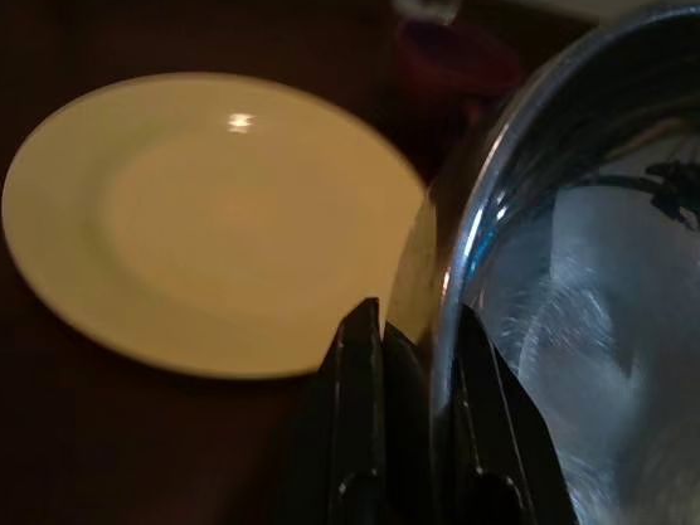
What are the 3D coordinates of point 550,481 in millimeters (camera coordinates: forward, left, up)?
(65, -25, -28)

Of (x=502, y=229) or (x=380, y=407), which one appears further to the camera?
(x=502, y=229)

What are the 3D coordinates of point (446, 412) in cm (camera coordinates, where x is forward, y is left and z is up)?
(7.4, -1.4, -2.1)

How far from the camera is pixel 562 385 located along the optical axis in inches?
5.54

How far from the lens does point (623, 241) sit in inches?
5.87

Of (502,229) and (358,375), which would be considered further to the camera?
(502,229)

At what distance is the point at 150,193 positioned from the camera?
26.6 cm

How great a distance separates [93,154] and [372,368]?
0.244 metres

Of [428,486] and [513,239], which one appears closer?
[428,486]

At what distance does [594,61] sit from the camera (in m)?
0.092

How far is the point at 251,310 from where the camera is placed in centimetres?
24.0

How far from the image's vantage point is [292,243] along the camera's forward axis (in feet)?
0.905

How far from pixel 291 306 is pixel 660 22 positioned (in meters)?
0.188

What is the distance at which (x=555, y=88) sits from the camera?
0.084m

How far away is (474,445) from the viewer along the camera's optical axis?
0.220 feet

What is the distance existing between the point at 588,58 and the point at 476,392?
0.061m

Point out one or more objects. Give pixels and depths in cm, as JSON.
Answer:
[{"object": "pale yellow plate", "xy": [207, 217], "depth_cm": 27.1}]

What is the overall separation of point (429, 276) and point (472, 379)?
0.056ft
